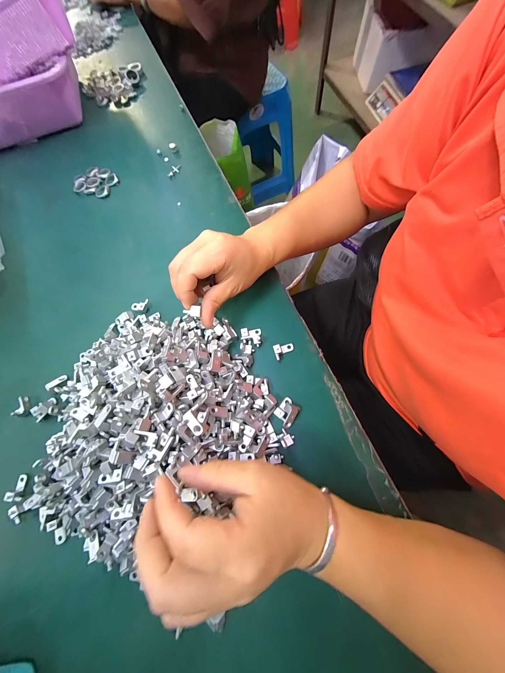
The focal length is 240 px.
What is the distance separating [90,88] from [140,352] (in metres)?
0.579

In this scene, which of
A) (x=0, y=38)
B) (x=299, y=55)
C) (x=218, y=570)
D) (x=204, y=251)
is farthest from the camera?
(x=299, y=55)

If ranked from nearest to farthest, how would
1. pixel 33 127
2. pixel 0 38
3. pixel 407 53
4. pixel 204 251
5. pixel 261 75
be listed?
pixel 204 251
pixel 0 38
pixel 33 127
pixel 261 75
pixel 407 53

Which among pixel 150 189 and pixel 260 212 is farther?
pixel 260 212

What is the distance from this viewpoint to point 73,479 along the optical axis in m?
0.222

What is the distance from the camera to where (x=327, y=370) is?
26.7 centimetres

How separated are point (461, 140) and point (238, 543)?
0.300 metres

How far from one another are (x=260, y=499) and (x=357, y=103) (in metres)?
1.621

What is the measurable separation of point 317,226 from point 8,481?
0.453 meters

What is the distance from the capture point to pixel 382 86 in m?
1.017

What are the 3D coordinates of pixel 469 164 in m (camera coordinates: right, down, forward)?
(0.146, -0.116, 0.160)

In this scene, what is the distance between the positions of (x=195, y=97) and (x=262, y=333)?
0.814 meters

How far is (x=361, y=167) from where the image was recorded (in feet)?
0.880

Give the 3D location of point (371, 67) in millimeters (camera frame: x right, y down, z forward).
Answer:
(511, -1153, 1015)

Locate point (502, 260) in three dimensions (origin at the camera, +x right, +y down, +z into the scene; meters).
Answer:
(0.152, -0.046, 0.145)

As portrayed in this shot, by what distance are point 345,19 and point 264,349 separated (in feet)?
7.537

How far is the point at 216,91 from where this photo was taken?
69.4cm

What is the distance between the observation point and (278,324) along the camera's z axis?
28.9cm

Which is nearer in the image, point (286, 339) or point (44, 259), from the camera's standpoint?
point (286, 339)

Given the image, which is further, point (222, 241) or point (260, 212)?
point (260, 212)

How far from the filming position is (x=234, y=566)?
126 mm

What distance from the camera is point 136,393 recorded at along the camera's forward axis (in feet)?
0.762

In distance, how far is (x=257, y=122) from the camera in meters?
0.840
